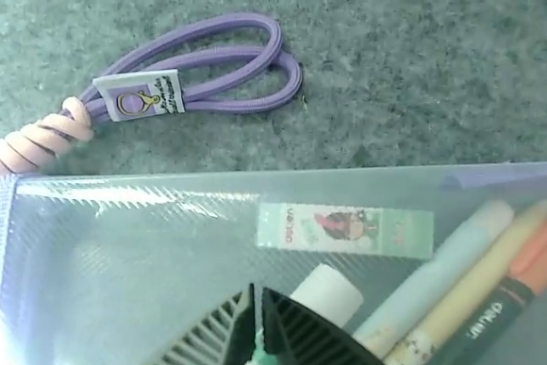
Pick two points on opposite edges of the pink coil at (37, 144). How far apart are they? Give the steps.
True size ≈ 1.6 cm
Opposite edges: (26, 125), (49, 164)
Size in the image = √((49 - 26)² + (164 - 125)²) = 45 px
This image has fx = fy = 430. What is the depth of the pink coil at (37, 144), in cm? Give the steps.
Depth = focal length × true size / size in the image = 430 × 1.6 / 45 = 15.3 cm
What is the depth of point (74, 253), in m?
0.159
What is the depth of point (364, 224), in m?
0.158
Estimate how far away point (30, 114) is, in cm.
17.4
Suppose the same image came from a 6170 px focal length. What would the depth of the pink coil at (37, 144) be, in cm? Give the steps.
Depth = focal length × true size / size in the image = 6170 × 1.6 / 45 = 219.4 cm
